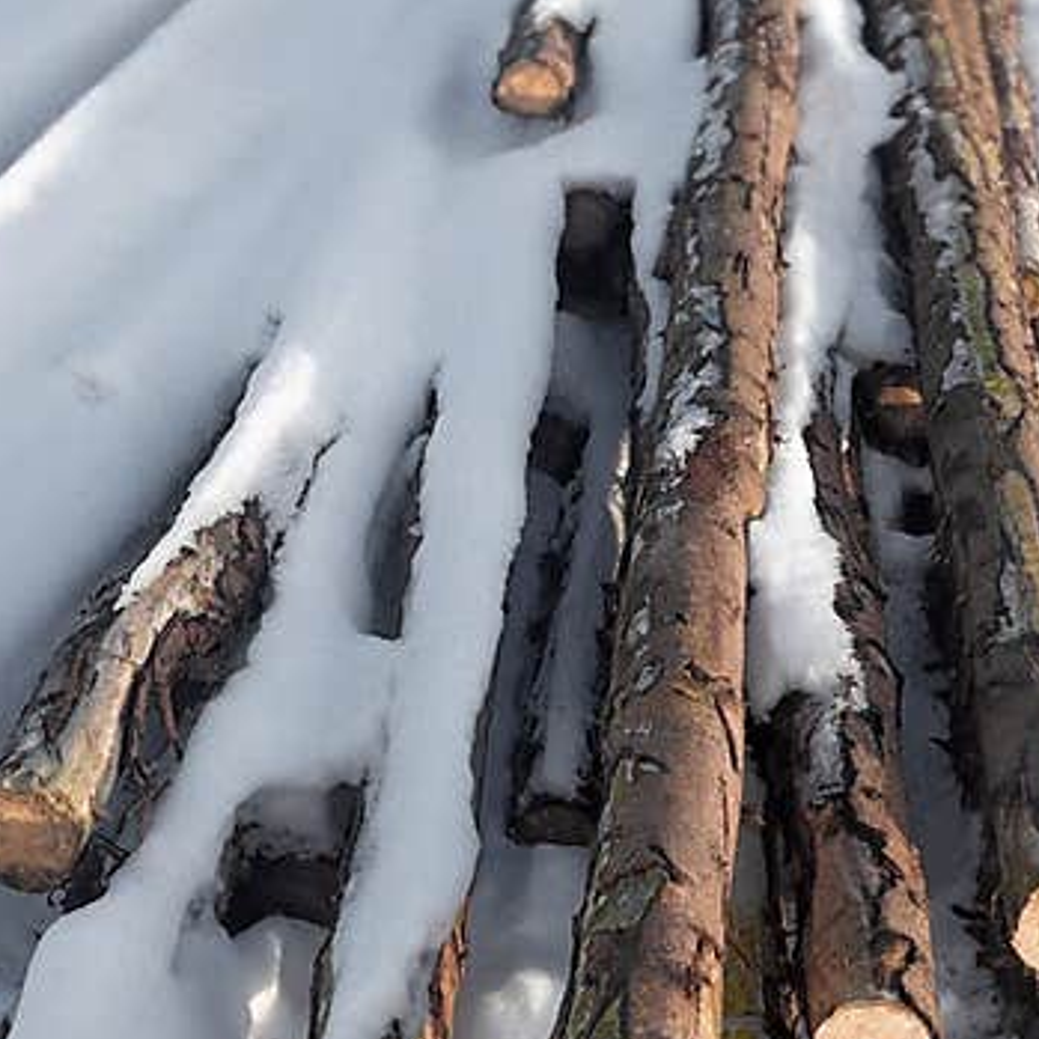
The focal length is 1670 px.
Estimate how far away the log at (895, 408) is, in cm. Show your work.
Opposite edges: (899, 363), (900, 461)
True size ~ 24.1 cm
Size in pixels = sqrt((900 - 899)**2 + (461 - 363)**2) = 98 px
Distance from the camera = focal length * true size / size in pixels = 1670 * 24.1 / 98 = 410.7 cm
